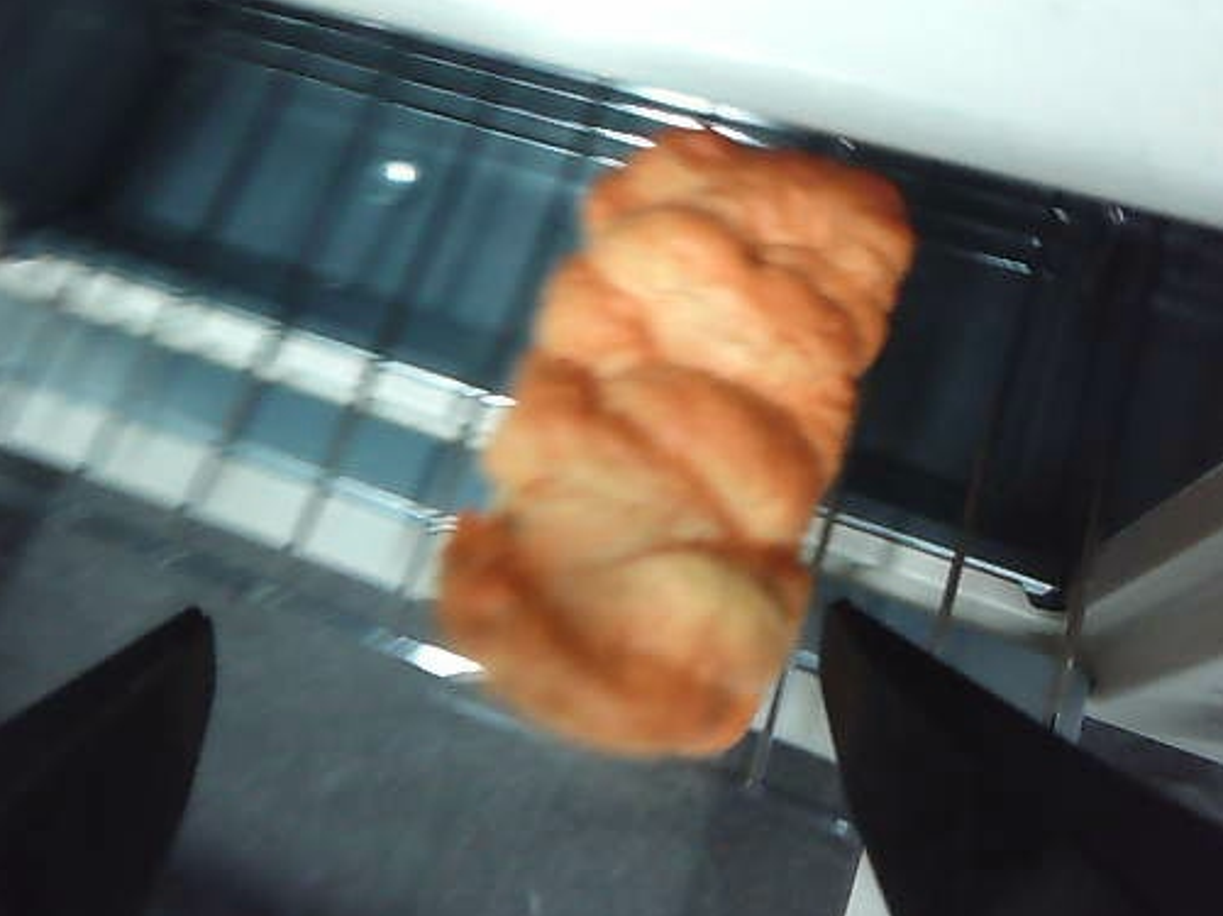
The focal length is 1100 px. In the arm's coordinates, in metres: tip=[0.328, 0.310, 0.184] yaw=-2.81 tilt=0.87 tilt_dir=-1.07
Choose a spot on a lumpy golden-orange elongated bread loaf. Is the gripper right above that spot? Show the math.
Lumpy golden-orange elongated bread loaf: pixel (628, 594)
Where the gripper would land: (567, 706)
Gap right in the image ~ 0.009 m
Gap up in the image ~ 0.015 m
Image right, in the arm's axes = (cos(yaw), sin(yaw)) = (cos(-2.81), sin(-2.81)) = (-0.946, -0.326)
Image up, in the arm's axes = (-sin(yaw), cos(yaw)) = (0.326, -0.946)
Move = gap right * image right + gap up * image up = 0.009 * (-0.946, -0.326) + 0.015 * (0.326, -0.946) = (-0.004, -0.017) m
Goal = tip + move = (0.328, 0.310) + (-0.004, -0.017) = (0.324, 0.293) m
Length of the move = sqrt((-0.004)**2 + (-0.017)**2) = 0.017 m
Lined up (within 0.02 m)? 0.017 < 0.02, so yes
